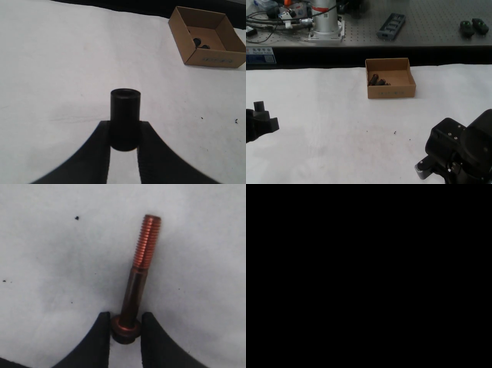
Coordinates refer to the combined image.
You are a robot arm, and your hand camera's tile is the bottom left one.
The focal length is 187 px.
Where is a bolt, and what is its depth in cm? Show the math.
Location: (139, 279)
Endpoints: (122, 343), (146, 214)
Apparent size = sqrt((146 - 122)^2 + (343 - 214)^2) = 131 px
Real size ≈ 7.1 cm
Distance = focal length * real size / apparent size = 187 * 7.1 / 131 = 10.1 cm
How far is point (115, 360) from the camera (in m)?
0.134
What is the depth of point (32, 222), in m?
0.094
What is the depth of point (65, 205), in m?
0.091
